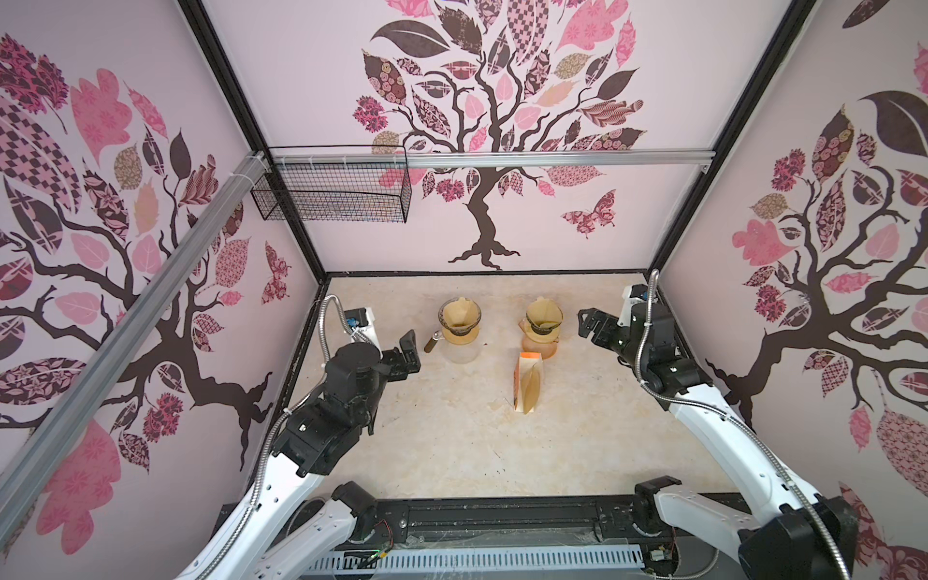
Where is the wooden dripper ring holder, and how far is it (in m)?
(461, 340), 0.916 m
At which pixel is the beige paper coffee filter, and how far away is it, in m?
(462, 311), 0.929 m
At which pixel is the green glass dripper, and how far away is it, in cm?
(547, 327), 95.2 cm
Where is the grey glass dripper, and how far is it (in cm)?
(460, 329), 87.6 cm
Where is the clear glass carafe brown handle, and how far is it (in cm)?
(457, 354), 102.5 cm
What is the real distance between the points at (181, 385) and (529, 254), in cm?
100.5
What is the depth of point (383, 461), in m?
0.832
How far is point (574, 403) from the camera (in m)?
0.934
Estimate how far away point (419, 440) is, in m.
0.885
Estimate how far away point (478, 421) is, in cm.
90.1
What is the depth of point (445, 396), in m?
0.947
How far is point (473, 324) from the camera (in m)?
0.885
